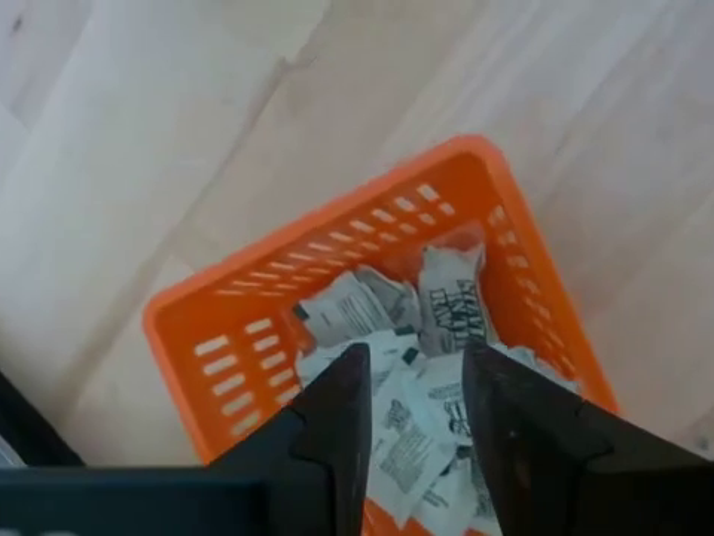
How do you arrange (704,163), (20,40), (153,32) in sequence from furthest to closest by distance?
(20,40)
(153,32)
(704,163)

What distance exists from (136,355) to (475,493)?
15.8 cm

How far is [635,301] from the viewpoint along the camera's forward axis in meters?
0.155

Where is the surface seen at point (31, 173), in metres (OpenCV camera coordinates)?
(-0.154, -0.045, 0.230)

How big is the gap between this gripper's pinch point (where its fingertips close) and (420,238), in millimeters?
68

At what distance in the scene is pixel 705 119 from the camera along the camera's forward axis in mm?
144

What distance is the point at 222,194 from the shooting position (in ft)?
0.653

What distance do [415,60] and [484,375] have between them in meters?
0.123

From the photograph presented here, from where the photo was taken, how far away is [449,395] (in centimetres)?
15.6

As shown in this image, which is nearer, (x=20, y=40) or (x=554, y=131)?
(x=554, y=131)

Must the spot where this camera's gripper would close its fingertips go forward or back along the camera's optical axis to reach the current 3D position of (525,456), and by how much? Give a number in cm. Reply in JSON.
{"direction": "back", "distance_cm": 3.6}

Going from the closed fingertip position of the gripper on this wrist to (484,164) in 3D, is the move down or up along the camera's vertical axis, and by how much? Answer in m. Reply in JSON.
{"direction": "up", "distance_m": 0.045}

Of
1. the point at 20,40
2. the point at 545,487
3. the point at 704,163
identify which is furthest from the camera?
the point at 20,40

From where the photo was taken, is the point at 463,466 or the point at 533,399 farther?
the point at 463,466

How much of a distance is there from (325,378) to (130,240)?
0.165 metres

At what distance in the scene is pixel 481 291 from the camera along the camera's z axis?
16.6 cm

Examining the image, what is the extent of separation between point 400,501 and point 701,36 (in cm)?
17.8

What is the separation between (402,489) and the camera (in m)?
0.168

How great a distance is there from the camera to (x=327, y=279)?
0.179 meters

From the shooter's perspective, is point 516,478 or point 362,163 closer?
point 516,478

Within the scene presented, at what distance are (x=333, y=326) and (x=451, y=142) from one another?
81mm

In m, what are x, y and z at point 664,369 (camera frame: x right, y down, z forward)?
(0.101, 0.034, 0.155)

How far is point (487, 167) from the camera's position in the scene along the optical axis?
11.2cm

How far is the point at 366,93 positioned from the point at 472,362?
4.59 inches

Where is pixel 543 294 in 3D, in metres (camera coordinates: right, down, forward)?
(0.044, 0.006, 0.113)

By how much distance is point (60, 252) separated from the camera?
9.03 inches

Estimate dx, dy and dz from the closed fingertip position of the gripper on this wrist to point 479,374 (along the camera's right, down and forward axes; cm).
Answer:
(1.1, 0.0, -1.8)
